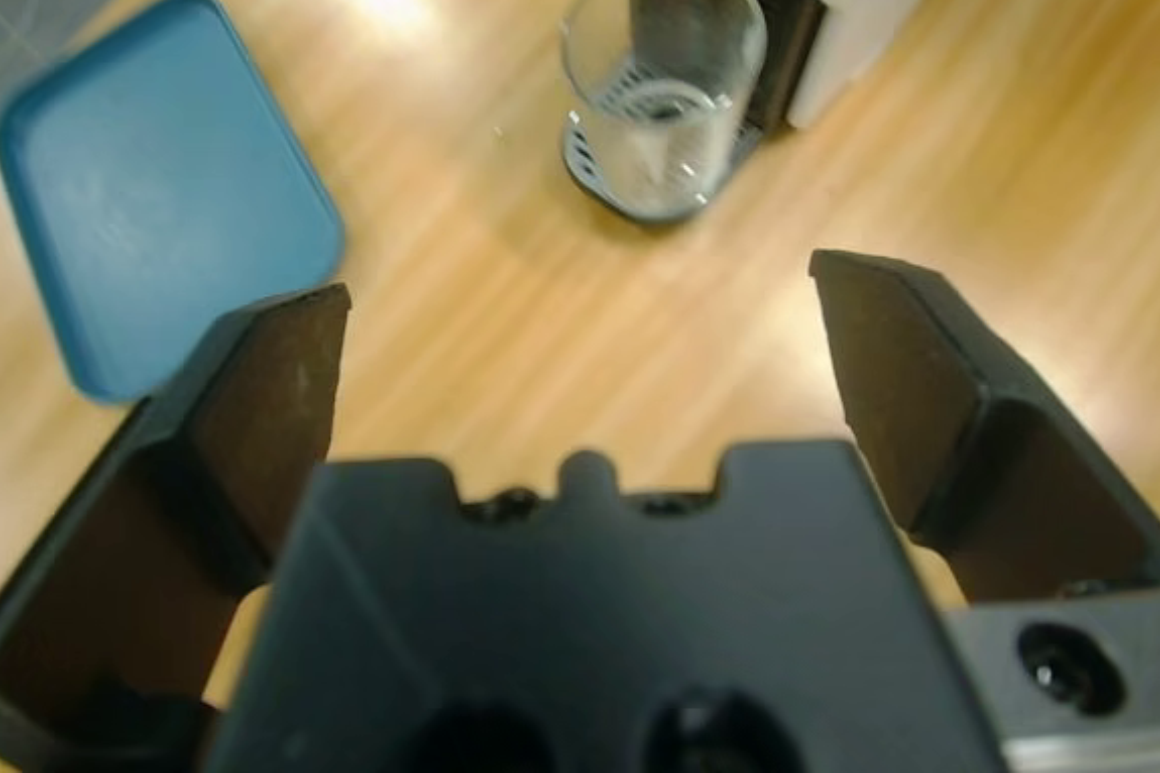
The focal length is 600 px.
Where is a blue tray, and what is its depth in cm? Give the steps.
Location: (148, 188)
Opposite edges: (33, 268), (285, 121)
Apparent size = sqrt((285 - 33)^2 + (268 - 121)^2) = 292 px
Physical size: about 17.0 cm
Depth = focal length * physical size / apparent size = 600 * 17.0 / 292 = 34.9 cm
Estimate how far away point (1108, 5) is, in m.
0.311
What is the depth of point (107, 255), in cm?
34.8
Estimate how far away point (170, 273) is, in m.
0.340
